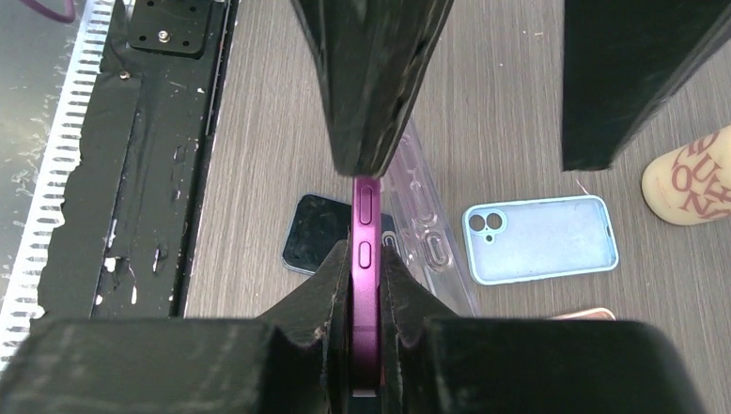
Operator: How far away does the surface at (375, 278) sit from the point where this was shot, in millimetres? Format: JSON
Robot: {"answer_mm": 105}
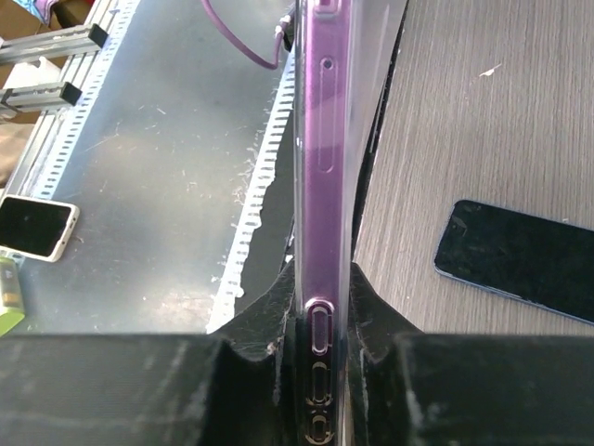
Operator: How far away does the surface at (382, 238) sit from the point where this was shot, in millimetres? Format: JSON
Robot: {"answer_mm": 372}
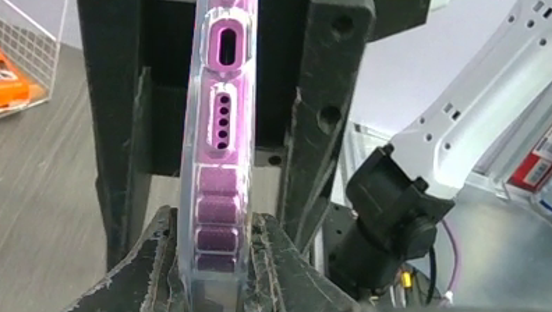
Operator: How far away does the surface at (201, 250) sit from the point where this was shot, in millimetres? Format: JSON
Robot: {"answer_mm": 115}
